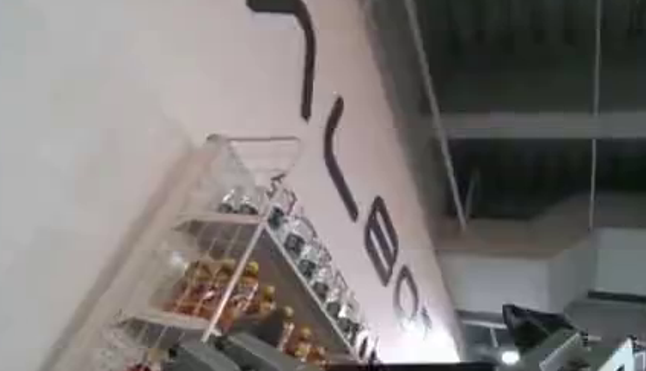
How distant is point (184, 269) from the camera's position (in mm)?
839

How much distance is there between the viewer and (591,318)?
4196mm

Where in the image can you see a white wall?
(63, 92)

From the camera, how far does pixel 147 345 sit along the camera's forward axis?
30.55 inches

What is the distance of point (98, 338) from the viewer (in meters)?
0.729

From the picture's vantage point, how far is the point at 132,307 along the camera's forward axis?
2.477ft

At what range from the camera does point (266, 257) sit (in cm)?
82.0
